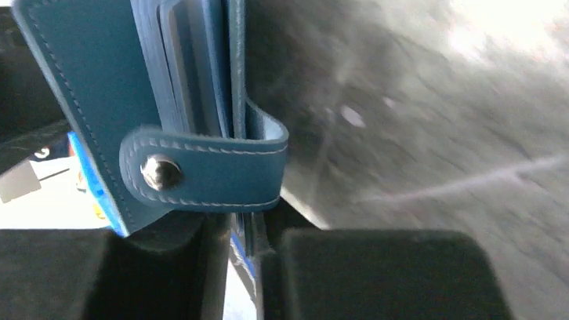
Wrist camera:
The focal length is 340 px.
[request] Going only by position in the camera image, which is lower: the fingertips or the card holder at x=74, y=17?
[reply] The fingertips
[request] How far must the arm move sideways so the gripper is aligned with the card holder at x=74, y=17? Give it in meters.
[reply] Left by 0.044 meters
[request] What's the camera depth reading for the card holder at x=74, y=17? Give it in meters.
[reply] 0.094 meters
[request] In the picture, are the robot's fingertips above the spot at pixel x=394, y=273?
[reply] Yes
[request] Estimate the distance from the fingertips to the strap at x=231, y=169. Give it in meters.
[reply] 0.066 meters
